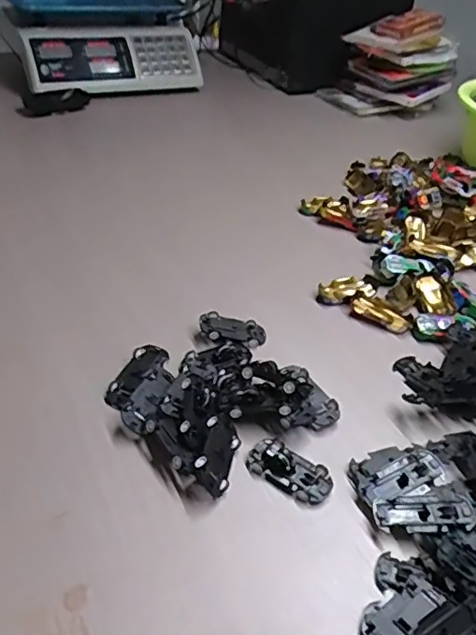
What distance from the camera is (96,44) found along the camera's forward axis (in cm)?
101.2

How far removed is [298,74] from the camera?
121.2 cm

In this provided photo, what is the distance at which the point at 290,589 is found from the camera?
341 mm

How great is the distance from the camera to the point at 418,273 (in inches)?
24.62

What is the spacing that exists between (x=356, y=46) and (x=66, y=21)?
1.730ft

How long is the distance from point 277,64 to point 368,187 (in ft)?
1.748

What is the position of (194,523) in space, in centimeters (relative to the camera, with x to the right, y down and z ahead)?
(-3.0, 14.1, 37.8)

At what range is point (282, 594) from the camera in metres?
0.338

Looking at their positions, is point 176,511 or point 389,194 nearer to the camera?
point 176,511

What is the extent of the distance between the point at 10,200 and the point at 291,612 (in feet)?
2.862

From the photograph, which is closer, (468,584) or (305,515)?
(468,584)

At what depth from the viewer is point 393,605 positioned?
1.081 ft

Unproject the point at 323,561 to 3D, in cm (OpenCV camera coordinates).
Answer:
(5.5, 15.9, 35.9)

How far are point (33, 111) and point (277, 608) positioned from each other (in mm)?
909

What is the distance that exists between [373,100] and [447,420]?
823 mm

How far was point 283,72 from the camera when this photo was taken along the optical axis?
46.73 inches

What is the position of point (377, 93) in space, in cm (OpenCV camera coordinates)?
(27.3, -43.9, 110.6)

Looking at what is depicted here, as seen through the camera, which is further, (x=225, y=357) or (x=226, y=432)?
(x=225, y=357)

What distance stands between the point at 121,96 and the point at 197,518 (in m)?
0.889

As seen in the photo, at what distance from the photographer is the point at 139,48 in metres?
1.038

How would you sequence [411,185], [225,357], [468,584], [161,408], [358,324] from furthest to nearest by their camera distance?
[411,185] > [358,324] > [225,357] > [161,408] > [468,584]

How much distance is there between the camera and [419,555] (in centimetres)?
36.9

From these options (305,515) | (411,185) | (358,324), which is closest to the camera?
(305,515)
